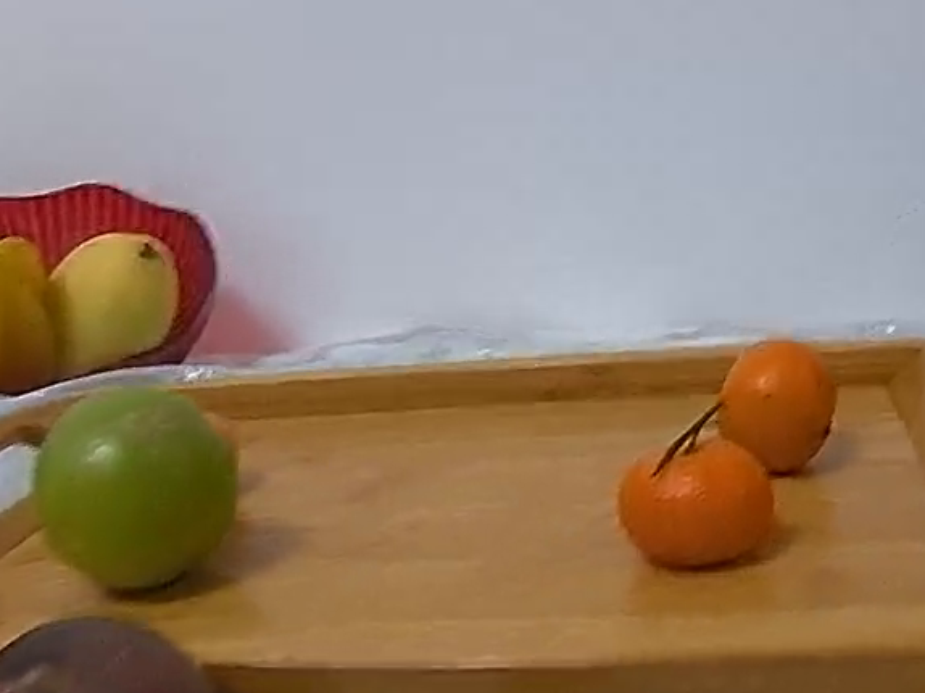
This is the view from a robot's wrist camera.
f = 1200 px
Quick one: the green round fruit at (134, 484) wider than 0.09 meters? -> No
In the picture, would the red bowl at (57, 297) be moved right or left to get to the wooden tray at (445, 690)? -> Right
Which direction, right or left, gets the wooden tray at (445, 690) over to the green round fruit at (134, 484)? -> Left
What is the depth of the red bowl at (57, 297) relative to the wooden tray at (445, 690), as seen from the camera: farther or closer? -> Farther
